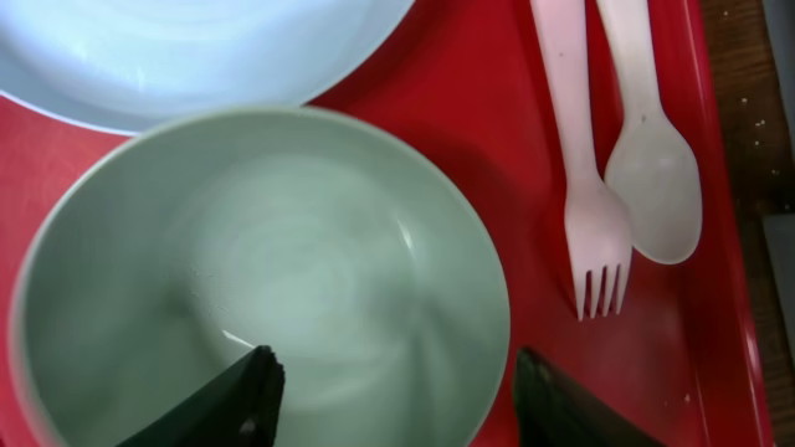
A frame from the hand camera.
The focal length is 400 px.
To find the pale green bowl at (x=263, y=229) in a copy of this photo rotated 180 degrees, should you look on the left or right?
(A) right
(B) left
(A) right
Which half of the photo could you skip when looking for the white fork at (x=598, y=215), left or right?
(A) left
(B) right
(A) left
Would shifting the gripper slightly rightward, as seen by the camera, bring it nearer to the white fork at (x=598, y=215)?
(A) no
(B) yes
(B) yes
